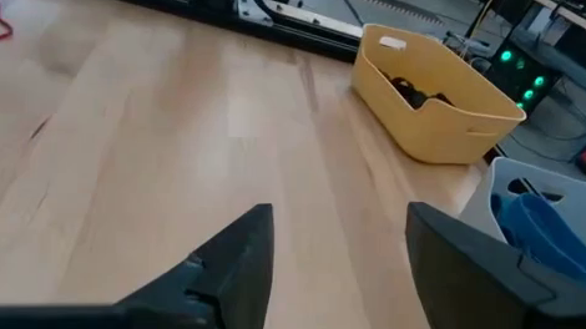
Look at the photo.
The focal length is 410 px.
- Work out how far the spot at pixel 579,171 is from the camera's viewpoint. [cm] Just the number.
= 276.3
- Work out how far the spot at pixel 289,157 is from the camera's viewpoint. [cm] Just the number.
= 38.2
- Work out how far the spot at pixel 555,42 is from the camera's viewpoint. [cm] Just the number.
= 329.1
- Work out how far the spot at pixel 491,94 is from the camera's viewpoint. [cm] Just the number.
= 49.3
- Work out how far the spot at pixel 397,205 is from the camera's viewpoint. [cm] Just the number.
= 38.0
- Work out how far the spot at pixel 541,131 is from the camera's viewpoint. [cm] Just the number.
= 312.8
